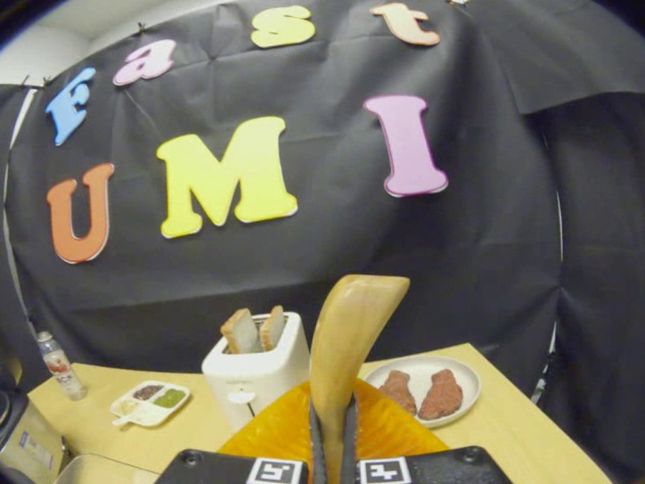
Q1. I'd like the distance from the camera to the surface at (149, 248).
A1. 67.4 cm

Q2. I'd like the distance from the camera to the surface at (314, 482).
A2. 5.5 cm

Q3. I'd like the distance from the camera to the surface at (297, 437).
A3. 8.0 cm

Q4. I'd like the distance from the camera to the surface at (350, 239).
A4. 66.1 cm

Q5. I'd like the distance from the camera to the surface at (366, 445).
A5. 7.3 cm

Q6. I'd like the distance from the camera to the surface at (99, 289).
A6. 66.0 cm

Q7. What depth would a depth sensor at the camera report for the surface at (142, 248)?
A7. 67.3 cm

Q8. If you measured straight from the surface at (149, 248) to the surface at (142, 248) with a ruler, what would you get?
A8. 2.5 cm

